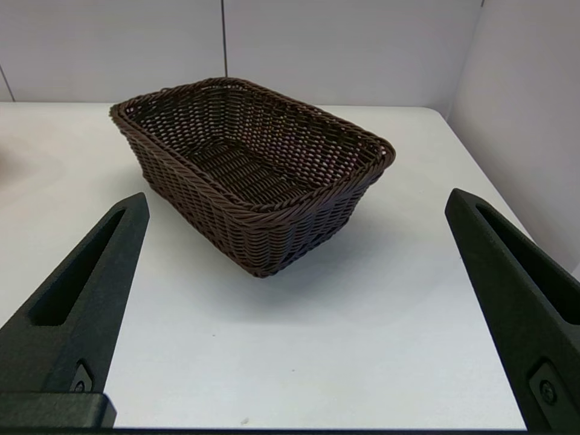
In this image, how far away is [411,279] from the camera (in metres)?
0.38

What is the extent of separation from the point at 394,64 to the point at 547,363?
2.208ft

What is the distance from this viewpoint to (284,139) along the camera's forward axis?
0.50 meters

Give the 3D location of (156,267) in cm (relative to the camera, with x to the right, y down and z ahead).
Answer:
(-13.2, 5.0, 37.8)

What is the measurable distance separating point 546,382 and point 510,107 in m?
0.56

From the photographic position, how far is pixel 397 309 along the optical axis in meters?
0.35

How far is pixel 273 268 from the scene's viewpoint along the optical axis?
36.4 cm

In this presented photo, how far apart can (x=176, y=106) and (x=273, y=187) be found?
0.571 ft

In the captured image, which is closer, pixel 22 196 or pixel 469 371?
pixel 469 371

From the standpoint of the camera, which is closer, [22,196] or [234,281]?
[234,281]

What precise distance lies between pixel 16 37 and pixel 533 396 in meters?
0.83

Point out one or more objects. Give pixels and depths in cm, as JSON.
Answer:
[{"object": "dark brown basket", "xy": [252, 165], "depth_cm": 52.0}]

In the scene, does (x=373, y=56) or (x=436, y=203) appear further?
(x=373, y=56)

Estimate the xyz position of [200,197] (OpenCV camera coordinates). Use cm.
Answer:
(-8.3, -1.9, 35.6)

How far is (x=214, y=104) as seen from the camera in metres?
0.55

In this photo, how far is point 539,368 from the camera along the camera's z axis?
83mm

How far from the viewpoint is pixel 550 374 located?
7.9 cm

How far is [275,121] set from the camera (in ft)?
1.67
